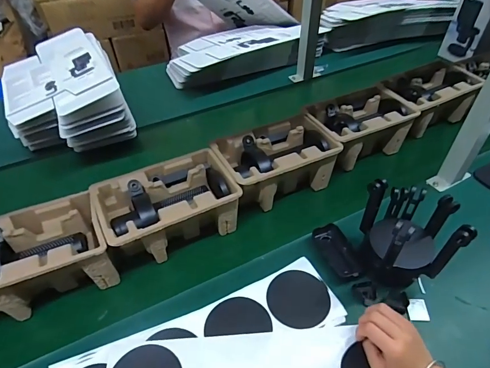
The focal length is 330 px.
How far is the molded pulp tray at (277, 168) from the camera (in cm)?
67.8
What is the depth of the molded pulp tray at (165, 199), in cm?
59.4
